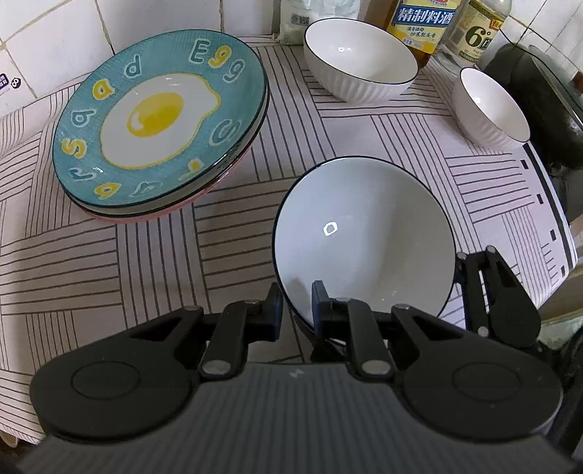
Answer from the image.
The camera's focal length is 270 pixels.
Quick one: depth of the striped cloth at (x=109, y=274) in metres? 0.184
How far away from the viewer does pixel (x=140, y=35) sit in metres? 0.236
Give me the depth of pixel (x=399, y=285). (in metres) 0.179
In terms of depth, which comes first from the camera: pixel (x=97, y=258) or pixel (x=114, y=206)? pixel (x=114, y=206)
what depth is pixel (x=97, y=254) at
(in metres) 0.186
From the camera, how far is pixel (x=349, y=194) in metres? 0.178
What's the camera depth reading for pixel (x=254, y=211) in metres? 0.214
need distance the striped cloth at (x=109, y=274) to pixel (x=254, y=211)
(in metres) 0.131
